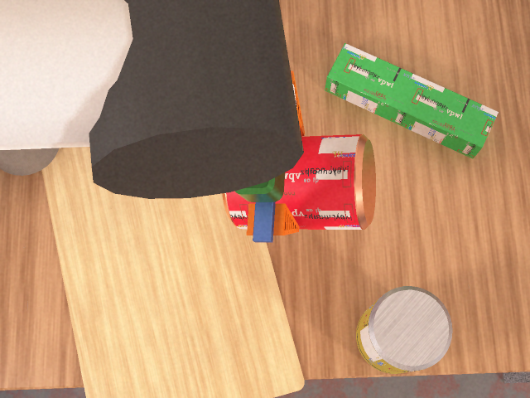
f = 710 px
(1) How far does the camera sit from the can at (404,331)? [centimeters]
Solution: approximately 62.0 cm
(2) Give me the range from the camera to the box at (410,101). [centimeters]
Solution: approximately 75.4 cm
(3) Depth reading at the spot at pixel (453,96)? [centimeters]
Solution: approximately 75.4 cm
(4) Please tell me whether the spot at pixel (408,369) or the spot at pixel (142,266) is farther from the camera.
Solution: the spot at pixel (142,266)
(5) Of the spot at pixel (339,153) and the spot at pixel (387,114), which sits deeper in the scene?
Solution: the spot at pixel (387,114)
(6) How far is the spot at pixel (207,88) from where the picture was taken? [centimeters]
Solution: approximately 29.7 cm
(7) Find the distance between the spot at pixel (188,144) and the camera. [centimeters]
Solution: approximately 30.8 cm
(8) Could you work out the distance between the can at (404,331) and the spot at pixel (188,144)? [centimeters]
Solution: approximately 37.5 cm
